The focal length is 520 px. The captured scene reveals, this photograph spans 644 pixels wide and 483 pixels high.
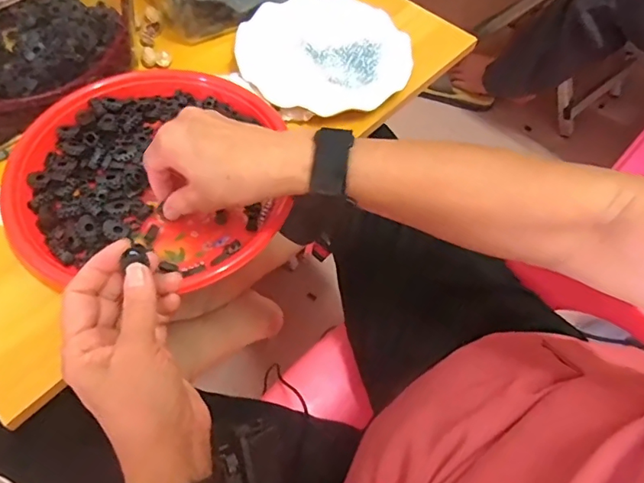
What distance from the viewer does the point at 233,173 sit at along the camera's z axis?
34.6 centimetres

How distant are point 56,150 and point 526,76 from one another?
121.3 centimetres

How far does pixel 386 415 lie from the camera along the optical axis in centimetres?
41.8

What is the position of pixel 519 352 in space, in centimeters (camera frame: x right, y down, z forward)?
(15.7, 8.8, 42.8)

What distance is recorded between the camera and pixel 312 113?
493mm

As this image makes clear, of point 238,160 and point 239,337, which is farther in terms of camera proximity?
point 239,337

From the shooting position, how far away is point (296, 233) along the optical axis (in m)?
0.648

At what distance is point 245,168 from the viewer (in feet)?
1.129

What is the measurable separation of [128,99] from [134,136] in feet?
0.156

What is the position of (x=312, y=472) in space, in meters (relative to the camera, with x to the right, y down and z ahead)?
(-0.010, 0.202, 0.470)

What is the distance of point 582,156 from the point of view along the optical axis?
1.360 metres

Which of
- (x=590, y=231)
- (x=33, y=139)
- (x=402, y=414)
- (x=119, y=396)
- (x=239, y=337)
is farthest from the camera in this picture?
(x=239, y=337)

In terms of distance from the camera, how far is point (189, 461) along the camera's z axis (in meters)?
0.284

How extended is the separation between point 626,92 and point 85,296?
1383 mm

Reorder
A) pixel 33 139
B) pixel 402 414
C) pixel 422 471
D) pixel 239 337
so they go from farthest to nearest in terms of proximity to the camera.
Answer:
pixel 239 337 > pixel 33 139 > pixel 402 414 > pixel 422 471

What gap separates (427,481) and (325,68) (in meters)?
0.403

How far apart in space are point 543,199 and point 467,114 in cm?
100.4

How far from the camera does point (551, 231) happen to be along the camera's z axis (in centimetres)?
32.4

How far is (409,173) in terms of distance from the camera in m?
0.334

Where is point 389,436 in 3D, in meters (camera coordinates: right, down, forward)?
(0.049, 0.143, 0.396)

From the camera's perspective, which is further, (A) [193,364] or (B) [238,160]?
(A) [193,364]

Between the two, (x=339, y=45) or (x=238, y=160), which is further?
(x=339, y=45)

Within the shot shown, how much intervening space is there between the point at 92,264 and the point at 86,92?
0.792 feet
